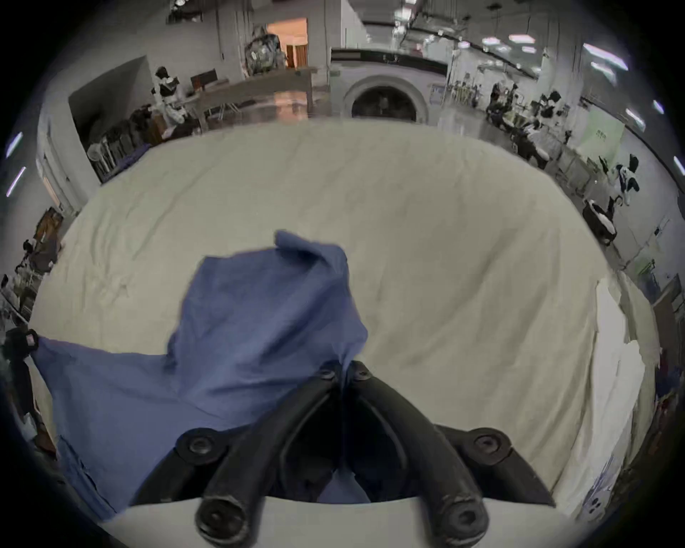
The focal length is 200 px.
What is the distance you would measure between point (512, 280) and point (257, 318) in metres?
0.265

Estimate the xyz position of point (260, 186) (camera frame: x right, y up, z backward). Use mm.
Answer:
(-122, 132, -271)

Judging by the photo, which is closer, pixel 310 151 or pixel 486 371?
pixel 486 371

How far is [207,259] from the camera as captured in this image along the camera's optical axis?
18.7cm

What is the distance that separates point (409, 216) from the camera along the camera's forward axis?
9.11 inches

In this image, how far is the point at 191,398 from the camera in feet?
0.330

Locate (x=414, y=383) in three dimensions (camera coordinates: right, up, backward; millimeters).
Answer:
(56, -85, -137)

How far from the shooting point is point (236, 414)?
0.103 meters

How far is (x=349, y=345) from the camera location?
13.1 centimetres

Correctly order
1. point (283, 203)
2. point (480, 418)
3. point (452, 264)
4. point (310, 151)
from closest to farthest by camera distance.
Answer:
point (480, 418) < point (452, 264) < point (283, 203) < point (310, 151)

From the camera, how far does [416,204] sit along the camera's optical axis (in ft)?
0.800

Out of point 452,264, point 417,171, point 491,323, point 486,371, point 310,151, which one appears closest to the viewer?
point 486,371

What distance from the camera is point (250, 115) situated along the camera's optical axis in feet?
9.775

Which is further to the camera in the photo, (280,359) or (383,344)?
(383,344)

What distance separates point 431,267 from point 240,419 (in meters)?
0.209

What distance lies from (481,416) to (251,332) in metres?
0.196

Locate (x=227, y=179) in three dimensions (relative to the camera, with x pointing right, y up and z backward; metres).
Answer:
(-0.200, 0.165, -0.292)

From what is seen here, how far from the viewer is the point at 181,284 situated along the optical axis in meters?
0.182

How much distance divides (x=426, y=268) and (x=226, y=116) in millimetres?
4957

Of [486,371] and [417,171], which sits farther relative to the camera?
[417,171]

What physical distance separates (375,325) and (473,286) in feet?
0.371

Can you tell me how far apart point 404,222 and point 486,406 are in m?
0.209

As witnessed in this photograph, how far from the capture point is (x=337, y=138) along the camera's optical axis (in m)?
0.368
